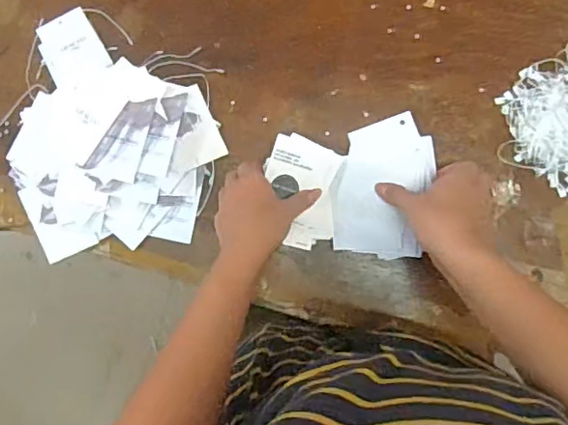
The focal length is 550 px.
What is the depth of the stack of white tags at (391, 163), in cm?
58.4
